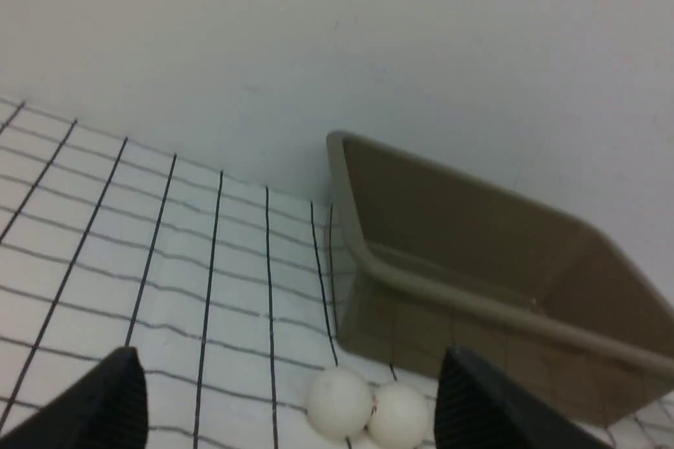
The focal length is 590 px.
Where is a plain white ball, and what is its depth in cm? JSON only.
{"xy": [338, 404], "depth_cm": 34.2}
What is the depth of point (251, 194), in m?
0.573
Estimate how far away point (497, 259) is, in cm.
60.1
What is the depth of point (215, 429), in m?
0.328
